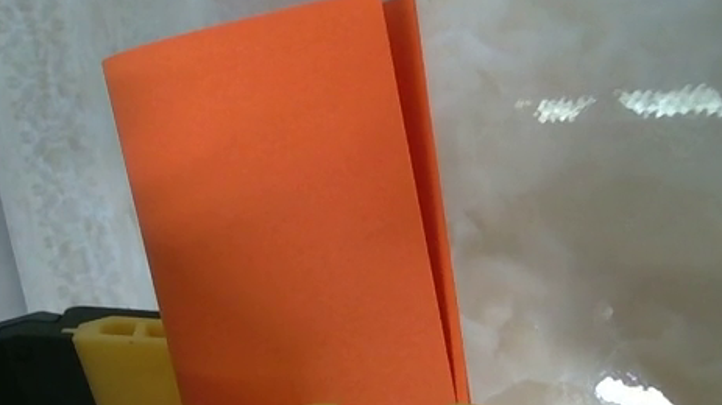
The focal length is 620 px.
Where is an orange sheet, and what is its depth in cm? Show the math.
Pixel: (261, 128)
Edge pixels: (162, 313), (449, 272)
Apparent size = sqrt((449 - 162)^2 + (313 - 272)^2) = 290 px
True size: about 5.9 cm
Depth = focal length * true size / apparent size = 620 * 5.9 / 290 = 12.6 cm
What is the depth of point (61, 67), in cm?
32.8
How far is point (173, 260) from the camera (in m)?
0.124
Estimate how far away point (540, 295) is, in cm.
10.7
